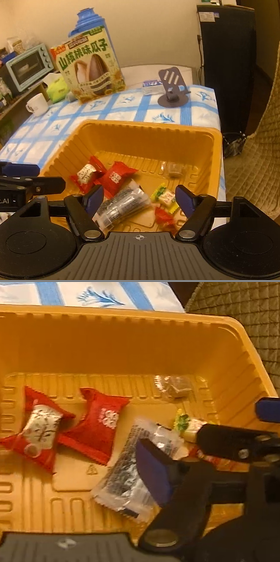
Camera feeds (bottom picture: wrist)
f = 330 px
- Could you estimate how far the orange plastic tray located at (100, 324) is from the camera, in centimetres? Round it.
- 29 cm
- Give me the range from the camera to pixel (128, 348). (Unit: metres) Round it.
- 0.32 m
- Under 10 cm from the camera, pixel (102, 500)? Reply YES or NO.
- NO
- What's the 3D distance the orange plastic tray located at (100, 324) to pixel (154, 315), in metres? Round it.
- 0.05 m
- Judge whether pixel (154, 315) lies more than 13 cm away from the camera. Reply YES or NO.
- YES
